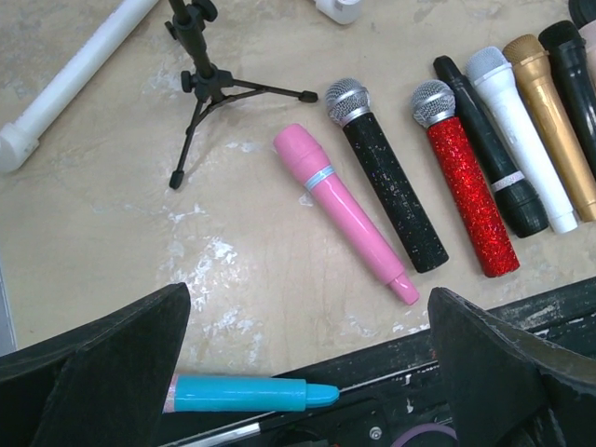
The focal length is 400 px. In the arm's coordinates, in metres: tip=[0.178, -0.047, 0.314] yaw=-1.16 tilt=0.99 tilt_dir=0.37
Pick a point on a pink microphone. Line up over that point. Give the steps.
Pink microphone: pixel (299, 151)
Spot straight below the gripper: (301, 287)
Gap right in the picture ≈ -0.005 m
Gap up in the picture ≈ 0.144 m
Picture right, in the arm's axes = (cos(yaw), sin(yaw)) = (cos(-1.16), sin(-1.16)) = (0.399, -0.917)
Picture up, in the arm's axes = (-sin(yaw), cos(yaw)) = (0.917, 0.399)
Move = gap right * picture right + gap up * picture up = -0.005 * (0.399, -0.917) + 0.144 * (0.917, 0.399) = (0.130, 0.062) m
Target = tip + move = (0.178, -0.047) + (0.130, 0.062) = (0.308, 0.015) m
Distance to move = sqrt(0.130^2 + 0.062^2) = 0.144 m
Already lined up (within 0.02 m)? 0.144 >= 0.02, so no
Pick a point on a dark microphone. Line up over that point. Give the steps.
Dark microphone: pixel (351, 115)
Spot straight below the gripper: (301, 287)
Gap right in the picture ≈ 0.052 m
Gap up in the picture ≈ 0.187 m
Picture right, in the arm's axes = (cos(yaw), sin(yaw)) = (cos(-1.16), sin(-1.16)) = (0.399, -0.917)
Picture up, in the arm's axes = (-sin(yaw), cos(yaw)) = (0.917, 0.399)
Move = gap right * picture right + gap up * picture up = 0.052 * (0.399, -0.917) + 0.187 * (0.917, 0.399) = (0.192, 0.027) m
Target = tip + move = (0.178, -0.047) + (0.192, 0.027) = (0.370, -0.020) m
Distance to move = sqrt(0.192^2 + 0.027^2) = 0.194 m
Already lined up (within 0.02 m)? 0.194 >= 0.02, so no
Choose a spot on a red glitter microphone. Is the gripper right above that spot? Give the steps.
Red glitter microphone: pixel (434, 97)
Spot straight below the gripper: (301, 287)
Gap right in the picture ≈ 0.143 m
Gap up in the picture ≈ 0.209 m
Picture right, in the arm's axes = (cos(yaw), sin(yaw)) = (cos(-1.16), sin(-1.16)) = (0.399, -0.917)
Picture up, in the arm's axes = (-sin(yaw), cos(yaw)) = (0.917, 0.399)
Move = gap right * picture right + gap up * picture up = 0.143 * (0.399, -0.917) + 0.209 * (0.917, 0.399) = (0.249, -0.048) m
Target = tip + move = (0.178, -0.047) + (0.249, -0.048) = (0.427, -0.095) m
Distance to move = sqrt(0.249^2 + (-0.048)^2) = 0.254 m
Lined up (within 0.02 m)? 0.254 >= 0.02, so no
